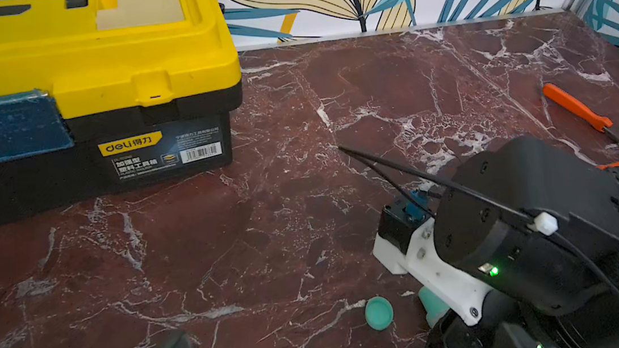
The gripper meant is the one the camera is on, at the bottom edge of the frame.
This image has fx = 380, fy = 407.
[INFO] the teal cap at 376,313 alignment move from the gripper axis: 3cm right; 23cm down.
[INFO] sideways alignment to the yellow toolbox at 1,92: 25cm left.
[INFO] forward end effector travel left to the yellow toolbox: 20cm.
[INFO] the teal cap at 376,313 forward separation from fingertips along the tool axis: 19cm.
